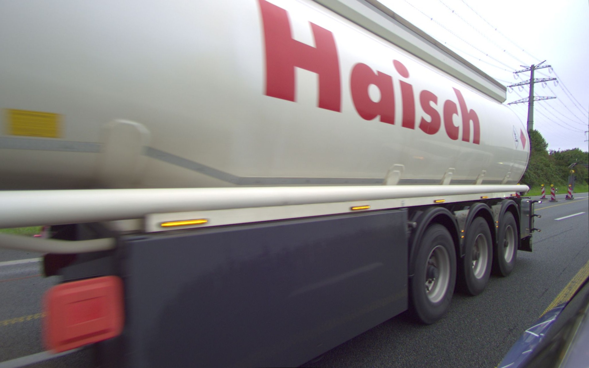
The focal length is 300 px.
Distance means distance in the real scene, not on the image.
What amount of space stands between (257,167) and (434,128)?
2.26 m

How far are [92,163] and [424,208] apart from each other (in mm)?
3057

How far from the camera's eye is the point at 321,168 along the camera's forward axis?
240 cm

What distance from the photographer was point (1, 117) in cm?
120

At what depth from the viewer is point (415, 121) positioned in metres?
2.96

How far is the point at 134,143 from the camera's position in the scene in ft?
4.87

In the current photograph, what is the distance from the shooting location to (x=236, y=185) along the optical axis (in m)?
1.73

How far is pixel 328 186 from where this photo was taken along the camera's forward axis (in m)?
2.09

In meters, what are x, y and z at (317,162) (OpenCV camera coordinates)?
(0.20, -0.13, 2.25)

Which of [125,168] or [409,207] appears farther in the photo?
[409,207]

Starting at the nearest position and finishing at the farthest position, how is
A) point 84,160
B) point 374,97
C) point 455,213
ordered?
point 84,160 → point 374,97 → point 455,213

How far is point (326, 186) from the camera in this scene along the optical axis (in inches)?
81.5

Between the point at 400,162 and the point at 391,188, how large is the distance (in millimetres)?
412

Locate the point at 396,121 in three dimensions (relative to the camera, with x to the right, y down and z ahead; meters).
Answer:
(0.95, -0.51, 2.72)

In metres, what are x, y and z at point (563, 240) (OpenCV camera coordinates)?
(7.09, 1.50, 7.90)

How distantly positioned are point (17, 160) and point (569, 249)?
369 inches

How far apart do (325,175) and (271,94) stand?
981 mm

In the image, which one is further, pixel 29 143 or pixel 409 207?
pixel 409 207

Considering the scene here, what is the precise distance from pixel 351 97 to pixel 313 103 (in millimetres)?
418

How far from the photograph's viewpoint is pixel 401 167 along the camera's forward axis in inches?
123

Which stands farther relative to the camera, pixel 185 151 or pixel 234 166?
pixel 234 166

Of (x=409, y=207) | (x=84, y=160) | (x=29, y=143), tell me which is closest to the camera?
(x=29, y=143)

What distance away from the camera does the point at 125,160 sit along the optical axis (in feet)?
5.10
